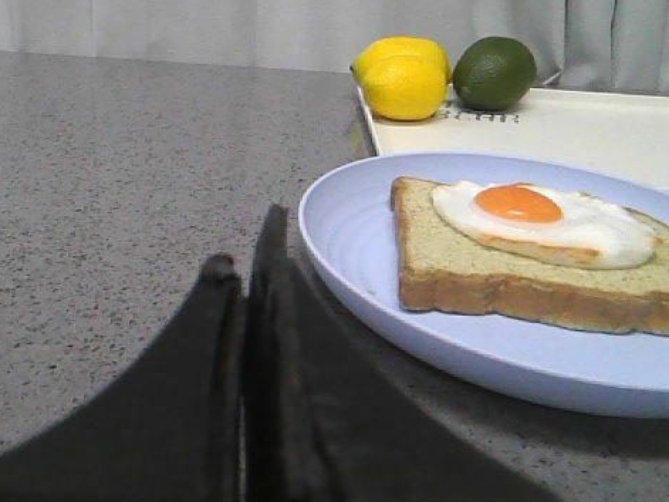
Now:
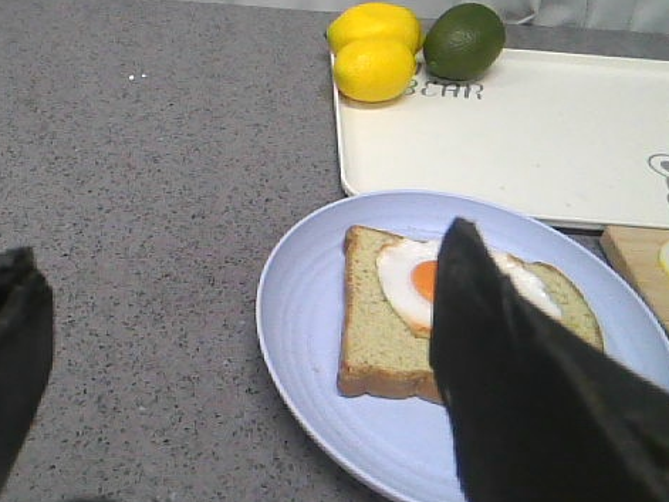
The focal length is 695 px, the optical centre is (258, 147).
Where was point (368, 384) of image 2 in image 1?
[437, 293]
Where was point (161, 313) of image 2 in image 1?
[185, 253]
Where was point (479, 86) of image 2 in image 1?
[514, 115]
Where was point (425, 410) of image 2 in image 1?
[510, 326]
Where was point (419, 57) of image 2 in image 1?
[450, 90]
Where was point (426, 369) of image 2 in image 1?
[506, 272]
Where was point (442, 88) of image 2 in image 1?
[476, 116]
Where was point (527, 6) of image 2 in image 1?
[552, 64]
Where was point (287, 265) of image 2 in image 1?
[329, 203]
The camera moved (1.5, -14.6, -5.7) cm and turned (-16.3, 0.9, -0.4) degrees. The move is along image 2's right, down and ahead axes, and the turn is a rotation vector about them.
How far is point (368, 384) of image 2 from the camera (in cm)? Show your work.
In image 1: (437, 293)
Lens distortion: small
Without the rotation = (437, 293) rotated by (16.3, -0.9, 0.4) degrees = (422, 94)
Parallax in y = 94 - 384 = -290 px
Pixels from centre = 94 - 147 = -53 px
Depth = (focal length · move down - pixels from centre · move ahead) / parallax = (695 · (-14.6) - (-53) · (-5.7)) / (-290) = (-10147 - 302.1) / (-290) = -10449.1 / (-290) = 36.0 cm
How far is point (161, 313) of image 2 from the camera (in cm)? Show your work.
In image 1: (185, 253)
Lens distortion: small
Without the rotation = (185, 253) rotated by (16.3, -0.9, 0.4) degrees = (174, 53)
Parallax in y = 53 - 313 = -260 px
Pixels from centre = 53 - 147 = -94 px
Depth = (focal length · move down - pixels from centre · move ahead) / parallax = (695 · (-14.6) - (-94) · (-5.7)) / (-260) = (-10147 - 535.8) / (-260) = -10682.8 / (-260) = 41.1 cm
